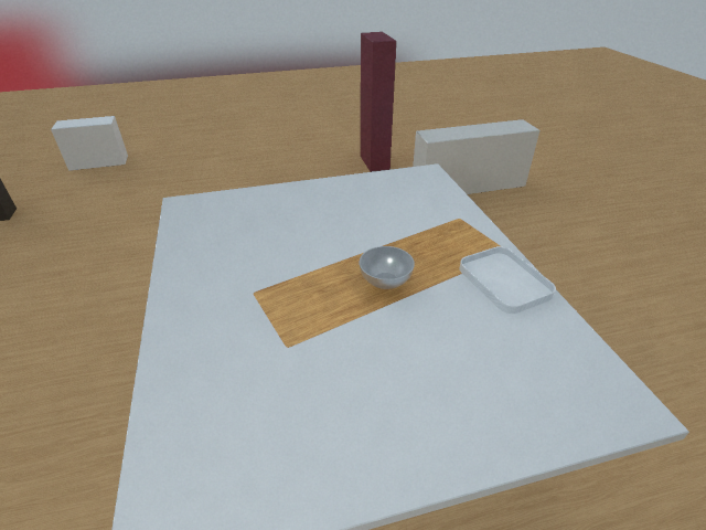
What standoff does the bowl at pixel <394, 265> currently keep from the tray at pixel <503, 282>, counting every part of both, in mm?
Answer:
140 mm
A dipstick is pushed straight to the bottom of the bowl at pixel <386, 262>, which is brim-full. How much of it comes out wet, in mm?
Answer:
59 mm
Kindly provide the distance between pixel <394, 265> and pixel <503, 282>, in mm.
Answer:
284 mm
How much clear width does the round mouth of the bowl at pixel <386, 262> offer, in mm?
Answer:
132 mm
